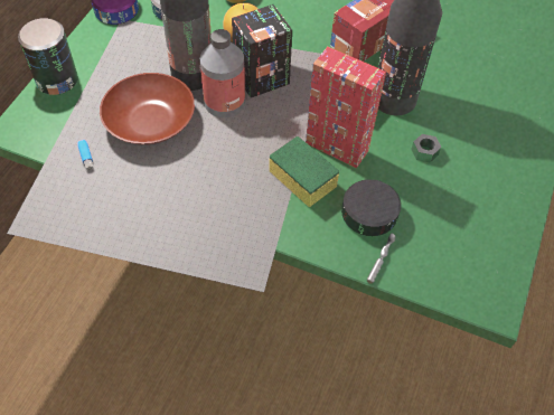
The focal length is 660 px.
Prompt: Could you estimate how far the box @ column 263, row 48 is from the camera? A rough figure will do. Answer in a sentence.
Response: It's about 1069 millimeters away.

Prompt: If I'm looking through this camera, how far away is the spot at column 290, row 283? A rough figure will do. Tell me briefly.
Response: About 1675 millimeters from the camera.

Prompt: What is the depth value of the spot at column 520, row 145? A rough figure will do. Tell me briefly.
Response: Estimated at 1101 millimeters.

